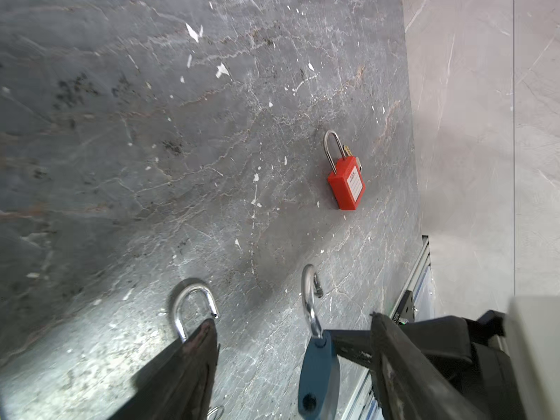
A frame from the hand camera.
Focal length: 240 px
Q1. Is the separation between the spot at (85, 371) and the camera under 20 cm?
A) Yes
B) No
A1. A)

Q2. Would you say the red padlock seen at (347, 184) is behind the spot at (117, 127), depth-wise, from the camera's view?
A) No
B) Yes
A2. B)

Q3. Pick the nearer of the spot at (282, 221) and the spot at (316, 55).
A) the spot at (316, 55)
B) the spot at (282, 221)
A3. B)

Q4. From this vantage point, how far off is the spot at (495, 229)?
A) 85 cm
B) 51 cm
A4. B)

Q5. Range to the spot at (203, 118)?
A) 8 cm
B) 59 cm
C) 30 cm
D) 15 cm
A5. D)

